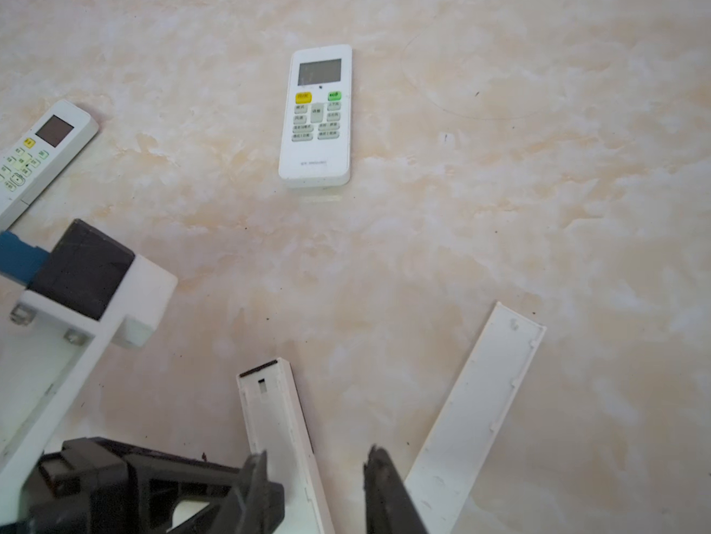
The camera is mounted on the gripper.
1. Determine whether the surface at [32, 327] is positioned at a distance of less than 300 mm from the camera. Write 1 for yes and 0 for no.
1
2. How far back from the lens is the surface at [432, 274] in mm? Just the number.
249
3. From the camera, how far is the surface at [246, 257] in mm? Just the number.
263
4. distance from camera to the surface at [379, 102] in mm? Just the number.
311
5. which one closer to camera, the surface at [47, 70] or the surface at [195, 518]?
surface at [195, 518]
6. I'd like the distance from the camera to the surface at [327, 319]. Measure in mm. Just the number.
241
